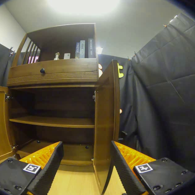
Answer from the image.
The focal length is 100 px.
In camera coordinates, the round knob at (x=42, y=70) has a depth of 44.2 cm.
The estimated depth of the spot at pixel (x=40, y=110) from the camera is 78.5 cm.
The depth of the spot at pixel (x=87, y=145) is 74.3 cm.
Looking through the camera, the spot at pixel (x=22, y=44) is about 51.6 cm away.
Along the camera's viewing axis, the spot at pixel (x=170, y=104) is 63.3 cm out.
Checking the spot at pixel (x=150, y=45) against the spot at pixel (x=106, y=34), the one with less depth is the spot at pixel (x=150, y=45).
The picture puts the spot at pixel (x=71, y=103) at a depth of 83.5 cm.
